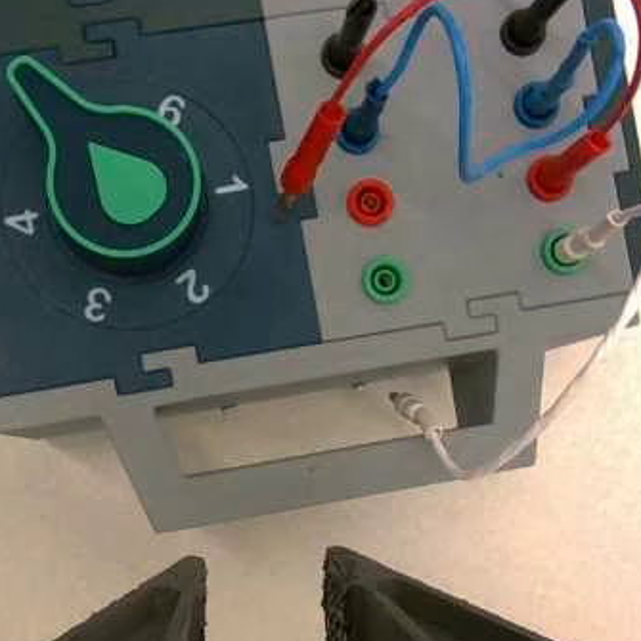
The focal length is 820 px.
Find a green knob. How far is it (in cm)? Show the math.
Position in the image: (125, 178)
Endpoints: (44, 176), (183, 132)
Span in the image = √((183 - 44)² + (176 - 132)²) = 146 px
Physical span ≈ 3.9 cm
Depth = focal length · physical span / span in the image = 820 · 3.9 / 146 = 21.9 cm
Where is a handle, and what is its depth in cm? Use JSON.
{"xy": [312, 465], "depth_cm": 23.6}
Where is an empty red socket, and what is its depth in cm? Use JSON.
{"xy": [372, 203], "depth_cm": 23.9}
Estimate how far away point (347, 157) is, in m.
0.24
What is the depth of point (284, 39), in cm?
24.0
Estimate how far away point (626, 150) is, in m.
0.25
